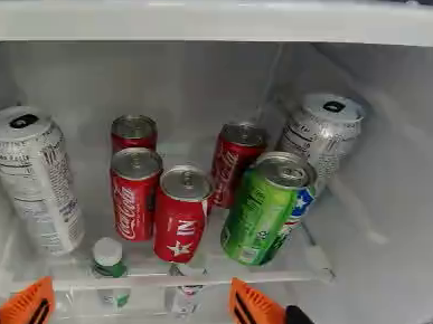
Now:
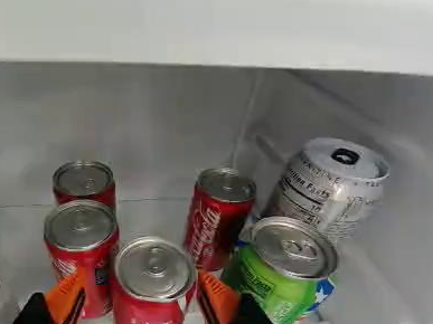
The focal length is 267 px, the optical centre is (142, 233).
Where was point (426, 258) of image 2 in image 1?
[387, 182]
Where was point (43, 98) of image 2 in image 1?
[100, 66]
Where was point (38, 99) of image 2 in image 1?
[96, 67]
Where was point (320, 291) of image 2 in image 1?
[300, 198]
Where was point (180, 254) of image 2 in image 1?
[205, 177]
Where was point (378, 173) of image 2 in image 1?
[356, 118]
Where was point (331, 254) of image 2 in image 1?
[312, 173]
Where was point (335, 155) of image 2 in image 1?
[325, 106]
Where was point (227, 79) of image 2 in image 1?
[253, 48]
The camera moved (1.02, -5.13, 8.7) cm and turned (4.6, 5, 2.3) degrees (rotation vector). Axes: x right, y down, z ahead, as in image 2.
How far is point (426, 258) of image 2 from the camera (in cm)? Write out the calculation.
Same point in image 1: (387, 182)
Lens distortion: too large to triangulate
Depth ≈ 17.1 cm
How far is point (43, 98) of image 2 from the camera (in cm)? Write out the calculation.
Same point in image 1: (100, 66)
Lens distortion: small
With the camera's turn undone = (100, 66) rotated by (-4.6, -5, -2.3) degrees = (72, 94)
Disparity in x = 72 - 43 = 29 px
Pixels from centre = 72 - 142 = -70 px
Depth = (focal length * move right - pixels from centre * move ahead) / disparity = (267 * 1.02 - (-70) * 8.7) / 29 = (272.34 - (-609)) / 29 = 881.34 / 29 = 30.4 cm
